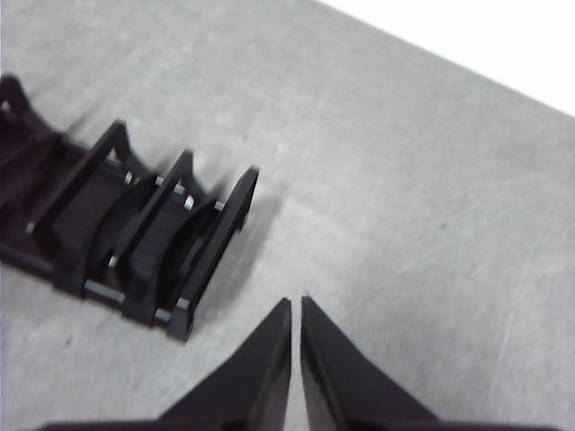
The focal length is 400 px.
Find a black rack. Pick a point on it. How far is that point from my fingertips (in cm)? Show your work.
Where the fingertips would meet: pixel (297, 311), depth ≈ 12.3 cm
Black rack: pixel (128, 256), depth ≈ 25.9 cm
Ahead = object depth - fingertip depth = 25.9 - 12.3 = 13.6 cm
Right of the fingertips ≈ -10.7 cm
Down from the fingertips ≈ -0.3 cm
Distance = sqrt(ahead^2 + right^2 + down^2) = sqrt(13.6^2 + (-10.7)^2 + (-0.3)^2) = 17.3 cm
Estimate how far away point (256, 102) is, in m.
0.45
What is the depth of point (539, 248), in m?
0.44
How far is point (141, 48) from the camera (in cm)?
45.4
